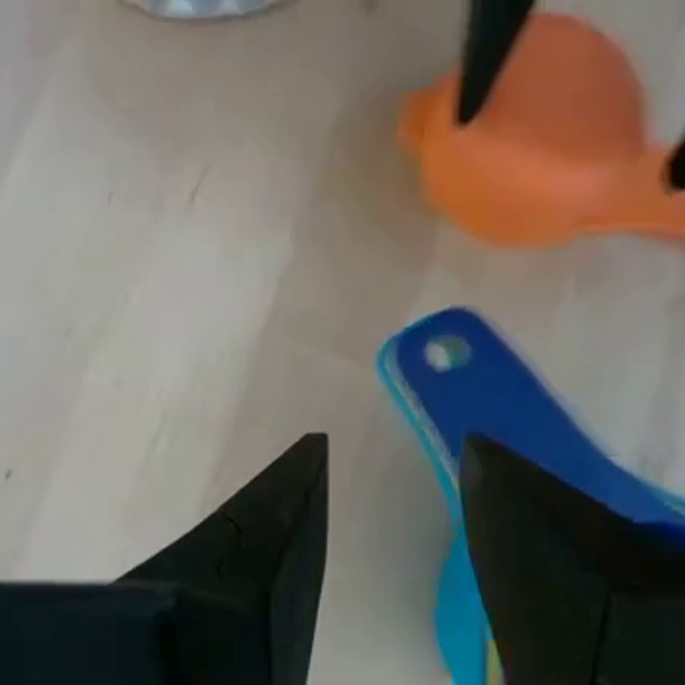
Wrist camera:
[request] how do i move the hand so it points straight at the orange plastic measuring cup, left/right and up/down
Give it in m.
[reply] 0.053 right and 0.042 up
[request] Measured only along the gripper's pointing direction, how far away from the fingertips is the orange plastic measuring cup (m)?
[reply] 0.097
